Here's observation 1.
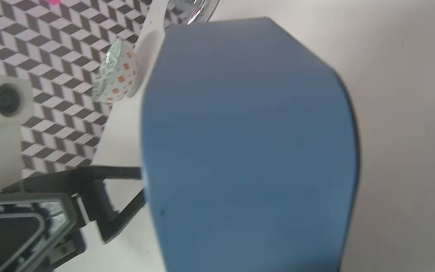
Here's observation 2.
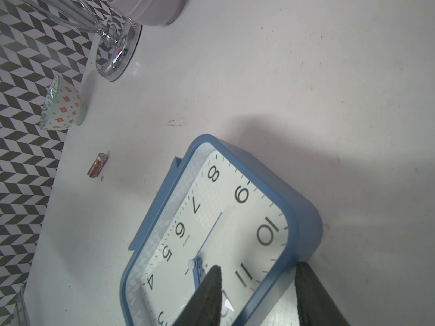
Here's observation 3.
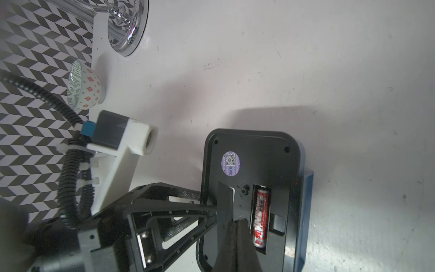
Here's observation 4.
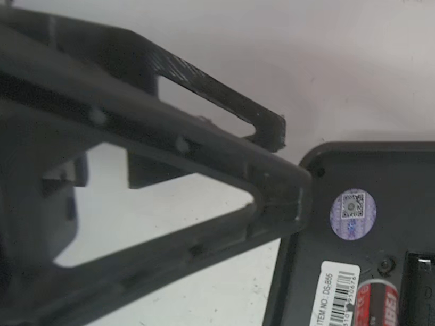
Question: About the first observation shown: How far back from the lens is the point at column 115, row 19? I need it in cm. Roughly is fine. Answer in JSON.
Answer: {"answer_cm": 65}

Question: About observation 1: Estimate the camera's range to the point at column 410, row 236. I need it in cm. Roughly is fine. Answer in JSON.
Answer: {"answer_cm": 14}

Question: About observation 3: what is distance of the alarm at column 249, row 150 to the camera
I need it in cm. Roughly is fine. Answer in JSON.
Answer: {"answer_cm": 14}

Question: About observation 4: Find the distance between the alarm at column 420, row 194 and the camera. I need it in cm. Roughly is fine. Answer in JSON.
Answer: {"answer_cm": 14}

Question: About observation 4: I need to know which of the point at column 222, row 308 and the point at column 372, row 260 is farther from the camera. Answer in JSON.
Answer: {"answer": "point at column 222, row 308"}

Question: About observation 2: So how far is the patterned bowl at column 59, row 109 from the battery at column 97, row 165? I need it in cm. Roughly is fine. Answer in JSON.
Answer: {"answer_cm": 19}

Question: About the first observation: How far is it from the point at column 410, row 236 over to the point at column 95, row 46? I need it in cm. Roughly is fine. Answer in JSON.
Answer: {"answer_cm": 66}

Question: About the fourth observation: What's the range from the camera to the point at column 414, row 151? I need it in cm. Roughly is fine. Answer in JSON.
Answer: {"answer_cm": 14}

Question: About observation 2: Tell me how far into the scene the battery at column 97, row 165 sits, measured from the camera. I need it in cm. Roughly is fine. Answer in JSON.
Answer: {"answer_cm": 33}

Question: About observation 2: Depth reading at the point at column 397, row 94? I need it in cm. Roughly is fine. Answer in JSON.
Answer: {"answer_cm": 9}

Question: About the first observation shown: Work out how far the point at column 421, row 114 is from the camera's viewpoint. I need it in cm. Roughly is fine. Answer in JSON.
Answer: {"answer_cm": 15}

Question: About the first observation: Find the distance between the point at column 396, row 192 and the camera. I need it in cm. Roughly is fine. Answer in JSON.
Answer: {"answer_cm": 15}

